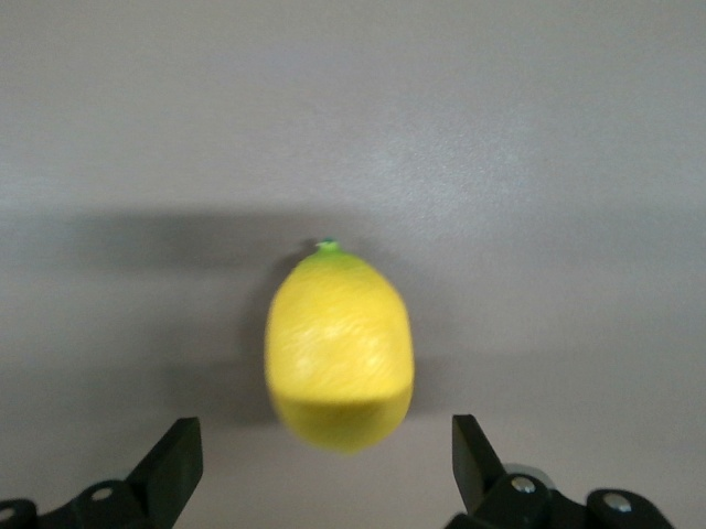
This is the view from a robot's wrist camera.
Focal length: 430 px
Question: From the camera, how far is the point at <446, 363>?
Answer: 0.210 m

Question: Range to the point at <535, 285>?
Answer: 0.208 m

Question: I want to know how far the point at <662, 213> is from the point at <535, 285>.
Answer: 0.072 m

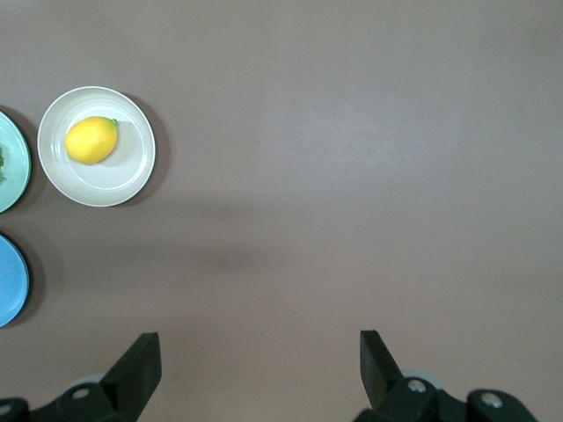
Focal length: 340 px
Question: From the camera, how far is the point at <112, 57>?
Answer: 0.560 m

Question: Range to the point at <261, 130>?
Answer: 0.571 m

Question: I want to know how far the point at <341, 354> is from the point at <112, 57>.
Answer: 0.652 m

